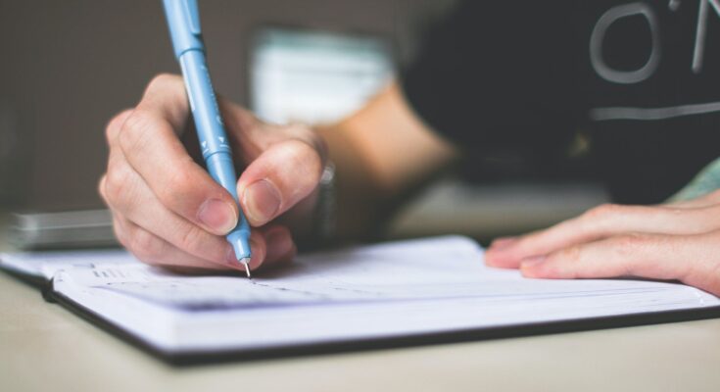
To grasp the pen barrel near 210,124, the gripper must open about 1.2 cm.
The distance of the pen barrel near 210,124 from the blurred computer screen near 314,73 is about 82.1 cm.
